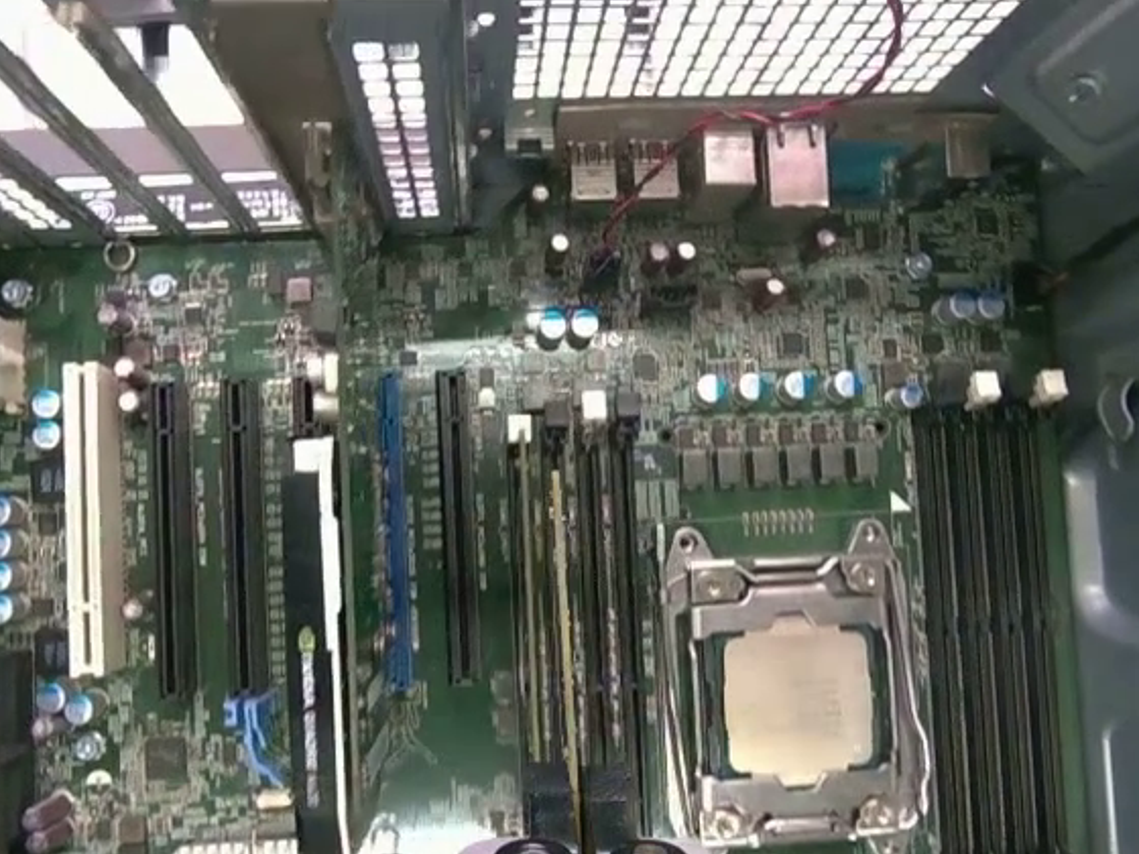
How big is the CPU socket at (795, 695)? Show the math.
Real size ~ 8.2 cm
Opposite edges: (784, 558), (807, 839)
Size in the image = sqrt((807 - 784)**2 + (839 - 558)**2) = 282 px
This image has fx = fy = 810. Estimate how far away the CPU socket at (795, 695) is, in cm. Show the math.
Depth = focal length * real size / size in the image = 810 * 8.2 / 282 = 23.6 cm
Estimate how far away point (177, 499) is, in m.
0.227
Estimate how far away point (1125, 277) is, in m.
0.219
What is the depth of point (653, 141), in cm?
22.5
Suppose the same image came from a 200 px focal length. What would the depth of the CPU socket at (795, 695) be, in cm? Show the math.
Depth = focal length * real size / size in the image = 200 * 8.2 / 282 = 5.8 cm
